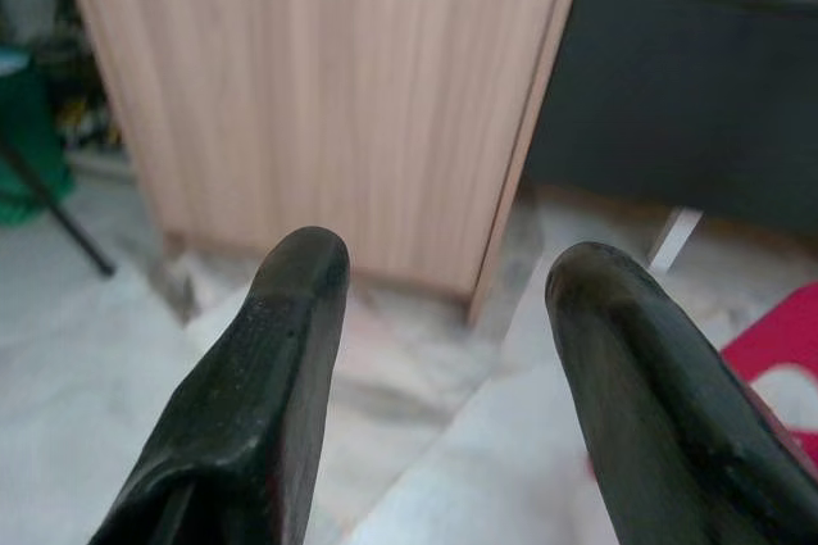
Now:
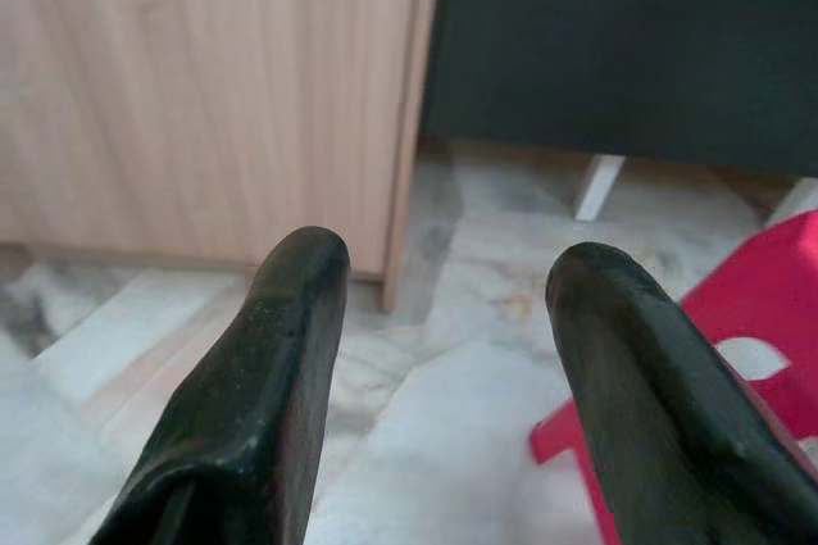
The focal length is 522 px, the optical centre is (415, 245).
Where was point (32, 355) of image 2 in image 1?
[183, 326]
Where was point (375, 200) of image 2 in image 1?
[475, 229]
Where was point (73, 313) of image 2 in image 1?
[214, 295]
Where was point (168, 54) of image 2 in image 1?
[334, 100]
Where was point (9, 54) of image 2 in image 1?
[220, 92]
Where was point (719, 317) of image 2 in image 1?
[765, 350]
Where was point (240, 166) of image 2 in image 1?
[370, 189]
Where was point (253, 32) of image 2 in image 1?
[402, 89]
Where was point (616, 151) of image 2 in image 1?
[697, 206]
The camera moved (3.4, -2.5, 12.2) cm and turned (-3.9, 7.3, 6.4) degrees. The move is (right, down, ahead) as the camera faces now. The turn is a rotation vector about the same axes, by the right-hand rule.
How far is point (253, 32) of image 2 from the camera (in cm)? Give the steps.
In image 1: (402, 89)
Lens distortion: small
Corrected for the turn = (402, 89) rotated by (3.9, -7.3, -6.4) degrees = (314, 53)
Parallax in x = 314 − 253 = 61 px
Pixels from centre = 314 − 415 = -101 px
Depth = (focal length × move right − pixels from centre × move ahead) ÷ parallax = (522 × 3.4 − (-101) × 12.2) ÷ 61 = (1774.8 − (-1232.2)) ÷ 61 = 3007 ÷ 61 = 49.3 cm
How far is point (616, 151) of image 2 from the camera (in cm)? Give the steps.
In image 1: (697, 206)
Lens distortion: small
Corrected for the turn = (697, 206) rotated by (3.9, -7.3, -6.4) degrees = (611, 147)
Parallax in x = 611 − 616 = -5 px, too small to triangulate
Depth ≈ 77.8 cm
